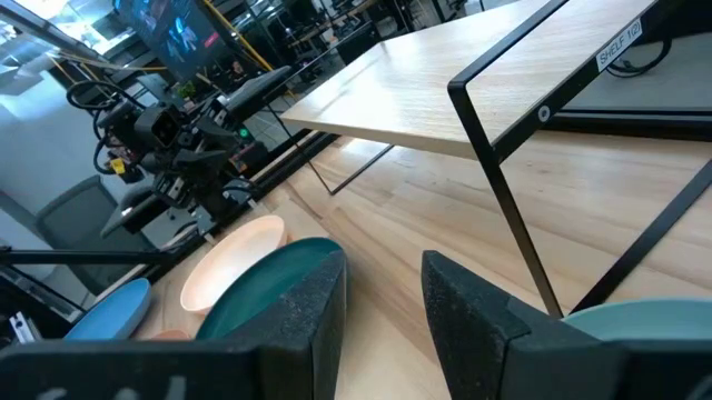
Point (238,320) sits 0.432m from the camera.
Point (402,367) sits 0.284m from the camera.
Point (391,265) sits 0.384m from the camera.
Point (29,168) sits 2.988m from the camera.
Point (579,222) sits 0.303m from the camera.
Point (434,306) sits 0.094m from the camera.
